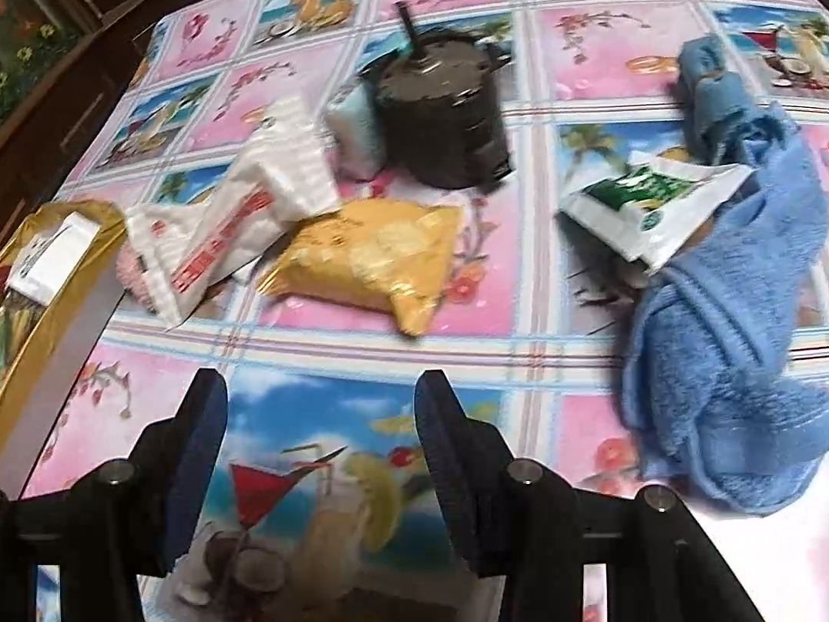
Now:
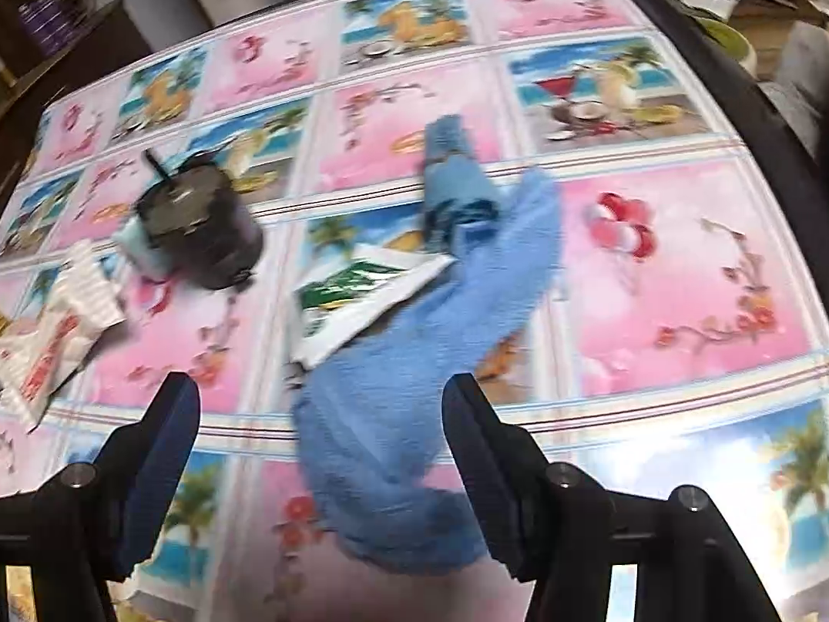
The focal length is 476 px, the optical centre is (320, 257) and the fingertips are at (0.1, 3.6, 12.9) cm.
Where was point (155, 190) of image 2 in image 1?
[385, 61]
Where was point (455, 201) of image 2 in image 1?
[745, 114]
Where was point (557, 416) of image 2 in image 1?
out of view
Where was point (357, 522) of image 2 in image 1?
[738, 449]
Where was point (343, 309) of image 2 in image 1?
[670, 205]
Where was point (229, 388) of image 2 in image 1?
[496, 305]
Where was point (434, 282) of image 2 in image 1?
[745, 188]
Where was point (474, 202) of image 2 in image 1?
[759, 118]
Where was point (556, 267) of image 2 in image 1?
[826, 195]
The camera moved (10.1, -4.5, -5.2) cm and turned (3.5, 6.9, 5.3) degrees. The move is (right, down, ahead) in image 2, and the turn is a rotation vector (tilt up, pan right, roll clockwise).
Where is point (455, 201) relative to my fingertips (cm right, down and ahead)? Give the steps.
Match in image 1: (745, 114)
Lens distortion: too large to triangulate
Depth ≈ 21.9 cm
Right of the camera ≈ 6.5 cm
Down from the camera ≈ -2.7 cm
From the fingertips = (right, down, depth) − fingertips = (6.5, -2.7, 21.9) − (0.1, 3.6, 12.9) = (6.4, -6.3, 9.0) cm
Between the fingers? no
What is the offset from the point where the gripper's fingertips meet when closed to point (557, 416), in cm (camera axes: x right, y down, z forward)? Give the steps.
Match in image 1: out of view, so can't triangulate
Depth ≈ 17.2 cm
Right of the camera ≈ 9.8 cm
Down from the camera ≈ 6.6 cm
From the fingertips = (right, down, depth) − fingertips = (9.8, 6.6, 17.2) − (0.1, 3.6, 12.9) = (9.7, 3.0, 4.3) cm
Between the fingers? no
